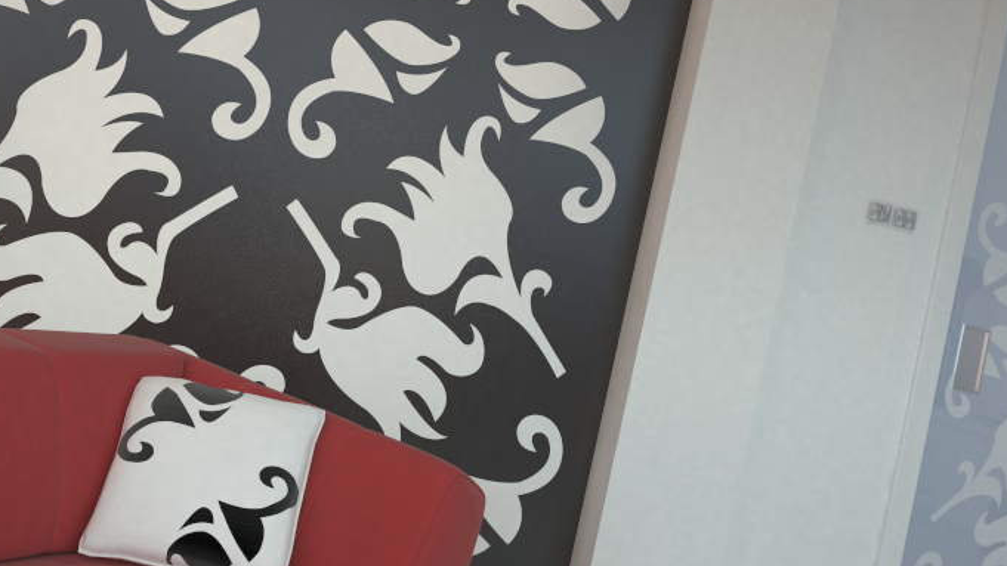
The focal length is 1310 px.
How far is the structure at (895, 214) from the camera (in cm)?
428.4
